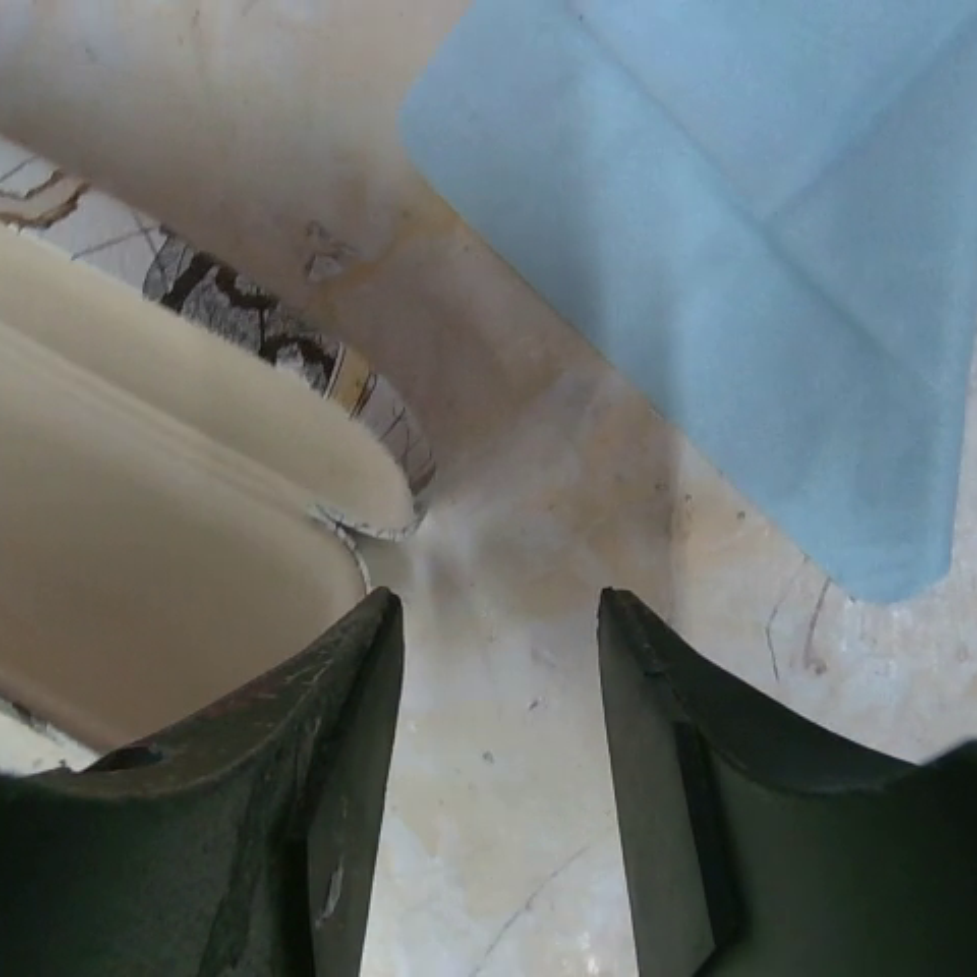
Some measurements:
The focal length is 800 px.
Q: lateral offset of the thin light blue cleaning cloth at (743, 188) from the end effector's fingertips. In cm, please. right 4
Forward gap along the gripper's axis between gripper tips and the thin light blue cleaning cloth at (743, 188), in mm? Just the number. 53
